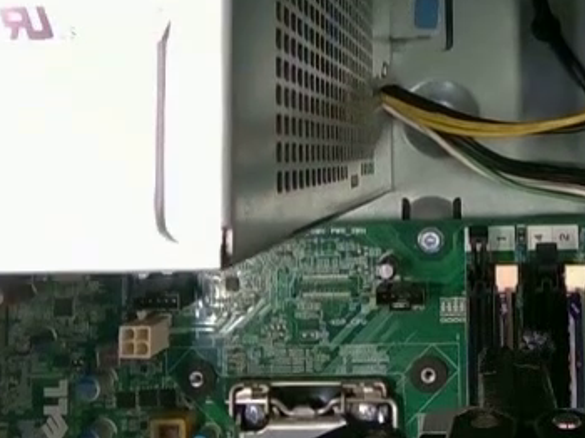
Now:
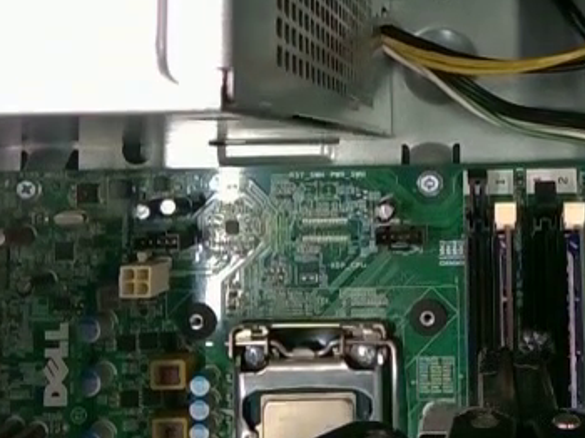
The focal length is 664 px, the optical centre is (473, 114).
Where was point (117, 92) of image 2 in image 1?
[115, 252]
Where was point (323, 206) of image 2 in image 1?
[324, 262]
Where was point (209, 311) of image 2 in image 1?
[209, 368]
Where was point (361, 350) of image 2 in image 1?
[362, 408]
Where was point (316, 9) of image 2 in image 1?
[316, 108]
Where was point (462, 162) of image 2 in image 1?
[463, 218]
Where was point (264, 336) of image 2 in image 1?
[265, 394]
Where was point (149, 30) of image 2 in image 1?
[147, 189]
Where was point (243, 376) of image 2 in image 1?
[243, 436]
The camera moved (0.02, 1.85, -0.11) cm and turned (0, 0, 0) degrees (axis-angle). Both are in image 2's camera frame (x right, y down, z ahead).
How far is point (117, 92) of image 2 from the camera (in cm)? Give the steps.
Same point in image 1: (115, 252)
Lens distortion: small
With the camera's turn undone = (115, 252) rotated by (0, 0, 0) degrees = (115, 252)
Parallax in y = 252 − 92 = 160 px
Pixels from centre = 252 − 114 = 138 px
Depth = (focal length × move down − pixels from centre × move ahead) / parallax = (664 × 1.85 − 138 × (-0.11)) / 160 = (1228.4 − (-15.18)) / 160 = 1243.58 / 160 = 7.8 cm
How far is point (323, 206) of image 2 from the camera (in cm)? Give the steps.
Same point in image 1: (324, 262)
Lens distortion: small
With the camera's turn undone = (324, 262) rotated by (0, 0, 0) degrees = (324, 262)
Parallax in y = 262 − 206 = 56 px
Pixels from centre = 262 − 114 = 148 px
Depth = (focal length × move down − pixels from centre × move ahead) / parallax = (664 × 1.85 − 148 × (-0.11)) / 56 = (1228.4 − (-16.28)) / 56 = 1244.68 / 56 = 22.2 cm
